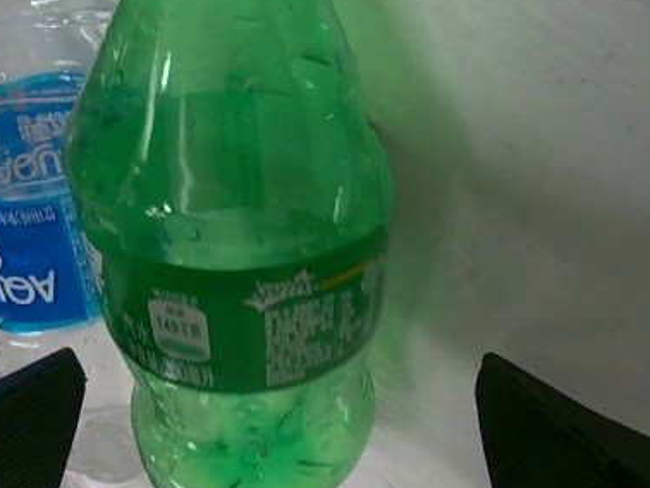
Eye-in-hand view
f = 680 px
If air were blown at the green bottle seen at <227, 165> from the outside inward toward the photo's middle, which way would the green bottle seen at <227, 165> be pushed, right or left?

right

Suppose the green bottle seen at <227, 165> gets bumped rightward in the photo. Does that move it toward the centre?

yes

